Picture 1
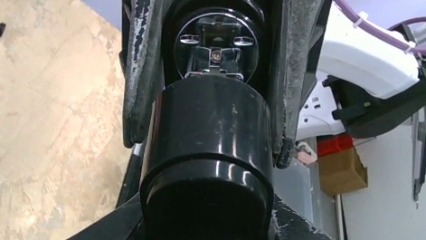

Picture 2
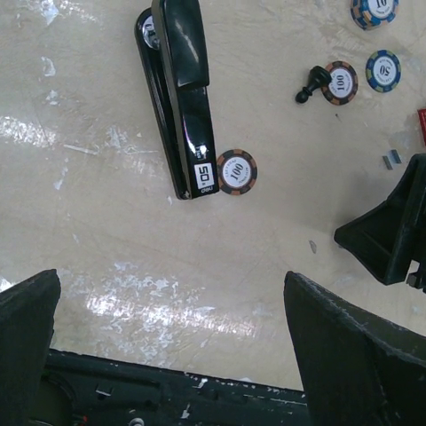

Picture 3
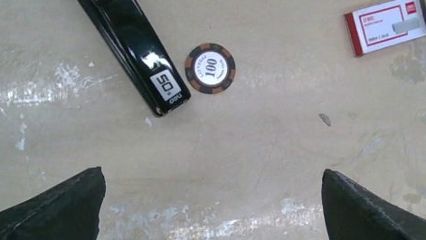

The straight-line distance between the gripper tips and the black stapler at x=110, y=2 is 14.3 cm.
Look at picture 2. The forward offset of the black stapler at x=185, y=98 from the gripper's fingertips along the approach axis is 15.5 cm.
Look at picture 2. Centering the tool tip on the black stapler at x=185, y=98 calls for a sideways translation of 0.3 cm right.
